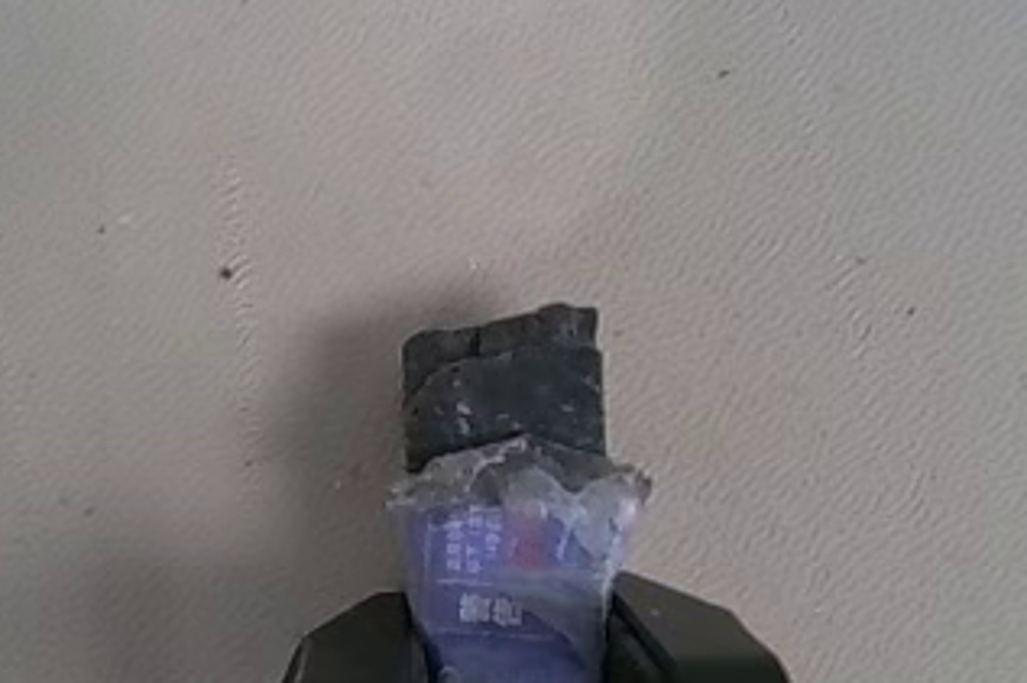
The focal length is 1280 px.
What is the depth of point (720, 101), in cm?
11.5
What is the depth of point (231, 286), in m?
0.11
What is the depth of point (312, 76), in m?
0.12
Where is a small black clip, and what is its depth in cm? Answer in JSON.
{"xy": [507, 422], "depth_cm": 9.5}
